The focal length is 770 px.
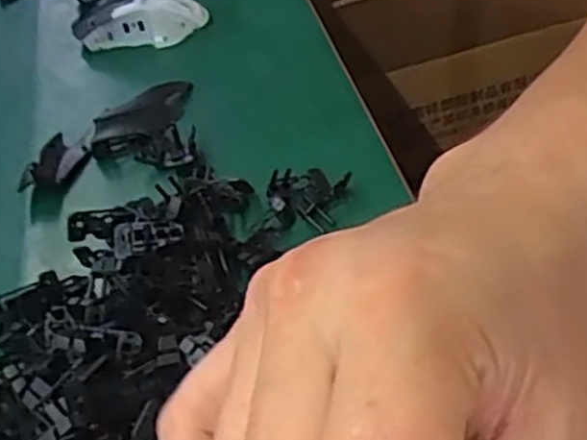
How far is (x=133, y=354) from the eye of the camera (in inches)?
15.79

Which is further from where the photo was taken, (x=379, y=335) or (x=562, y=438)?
(x=562, y=438)

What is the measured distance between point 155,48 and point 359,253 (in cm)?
53.6

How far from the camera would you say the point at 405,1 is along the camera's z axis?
0.953 m

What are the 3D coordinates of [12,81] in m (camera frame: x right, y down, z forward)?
(-0.230, -0.114, 0.644)

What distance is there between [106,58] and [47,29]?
7.8 cm

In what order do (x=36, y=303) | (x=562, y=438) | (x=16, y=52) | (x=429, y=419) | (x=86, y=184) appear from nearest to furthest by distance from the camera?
1. (x=429, y=419)
2. (x=562, y=438)
3. (x=36, y=303)
4. (x=86, y=184)
5. (x=16, y=52)

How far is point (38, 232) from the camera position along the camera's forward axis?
1.658ft

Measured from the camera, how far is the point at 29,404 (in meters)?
0.389

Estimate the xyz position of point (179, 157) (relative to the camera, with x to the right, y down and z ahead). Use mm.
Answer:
(-76, -42, 517)

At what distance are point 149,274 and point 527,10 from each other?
811 millimetres

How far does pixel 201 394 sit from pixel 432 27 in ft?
2.919

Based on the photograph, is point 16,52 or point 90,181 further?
point 16,52

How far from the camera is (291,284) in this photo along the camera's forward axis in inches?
6.74

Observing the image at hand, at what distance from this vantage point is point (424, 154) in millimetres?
1201

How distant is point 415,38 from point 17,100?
1.866 ft

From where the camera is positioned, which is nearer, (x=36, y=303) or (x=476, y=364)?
(x=476, y=364)

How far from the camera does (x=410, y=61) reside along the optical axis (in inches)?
42.19

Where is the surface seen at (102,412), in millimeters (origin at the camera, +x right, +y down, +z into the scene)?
(-92, 93, 380)

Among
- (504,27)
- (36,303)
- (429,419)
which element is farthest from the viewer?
(504,27)

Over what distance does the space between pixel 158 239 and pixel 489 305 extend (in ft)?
0.969

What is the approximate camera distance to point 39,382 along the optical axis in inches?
15.39

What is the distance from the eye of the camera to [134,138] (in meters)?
0.549
